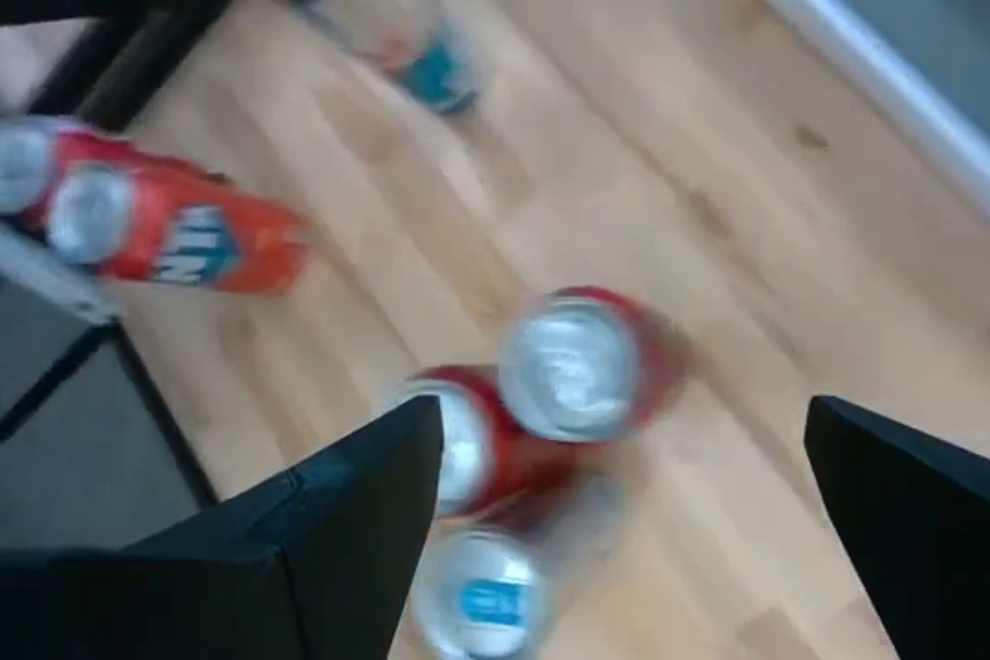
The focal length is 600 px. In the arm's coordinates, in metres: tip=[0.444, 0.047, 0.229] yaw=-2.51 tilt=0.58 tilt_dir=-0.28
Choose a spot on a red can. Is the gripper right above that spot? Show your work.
Red can: pixel (593, 356)
Spot straight below the gripper: (763, 394)
Gap right in the image ≈ -0.048 m
Gap up in the image ≈ 0.017 m
Image right, in the arm's axes = (cos(yaw), sin(yaw)) = (cos(-2.51), sin(-2.51)) = (-0.807, -0.590)
Image up, in the arm's axes = (-sin(yaw), cos(yaw)) = (0.590, -0.807)
Move = gap right × image right + gap up × image up = -0.048 × (-0.807, -0.590) + 0.017 × (0.590, -0.807) = (0.049, 0.015) m
Goal = tip + move = (0.444, 0.047) + (0.049, 0.015) = (0.493, 0.062) m
Distance to move = √(0.049² + 0.015²) = 0.051 m
Lined up (within 0.02 m)? 0.051 ≥ 0.02, so no
